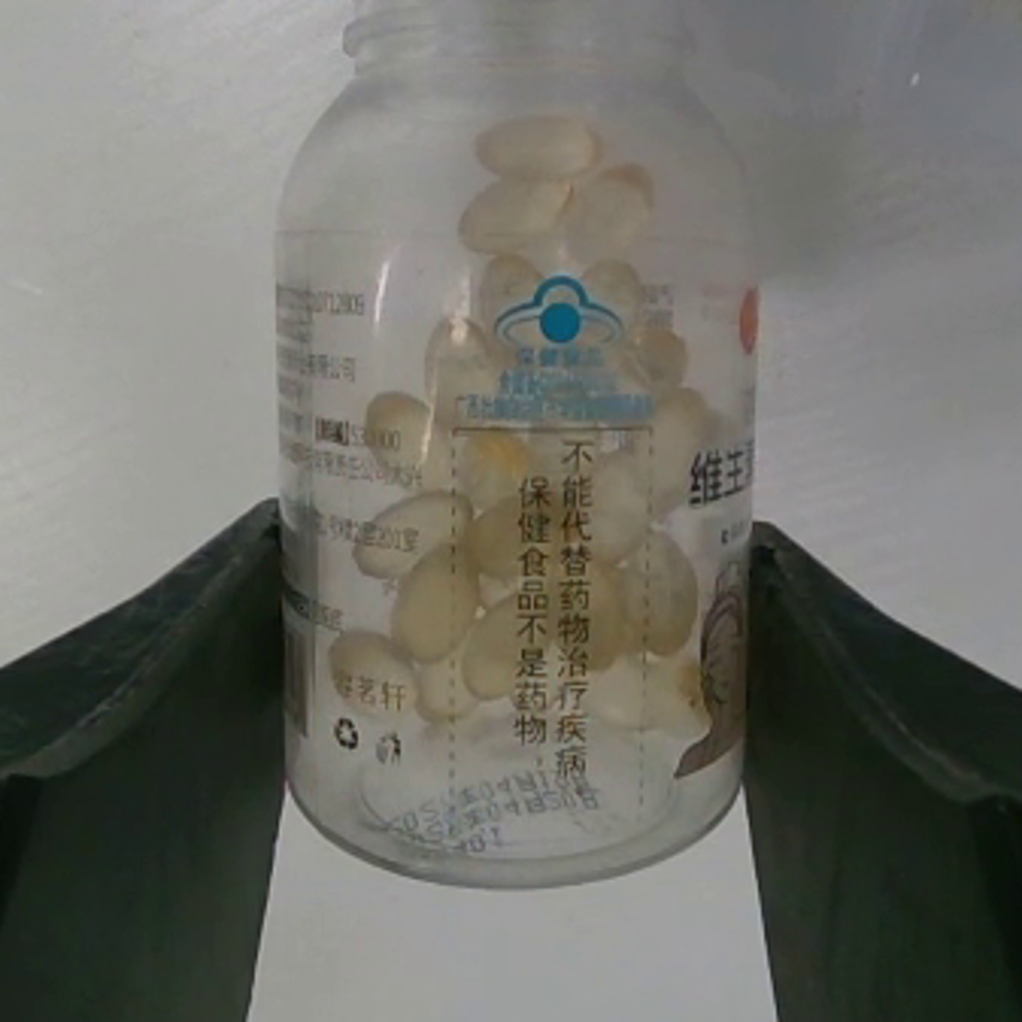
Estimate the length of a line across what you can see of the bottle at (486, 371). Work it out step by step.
Actual size ≈ 4.6 cm
Opposite edges: (280, 371), (753, 371)
Size in pixels = 753 - 280 = 473 px
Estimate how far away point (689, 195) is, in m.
0.113
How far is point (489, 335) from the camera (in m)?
0.105
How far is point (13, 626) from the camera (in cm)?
23.4
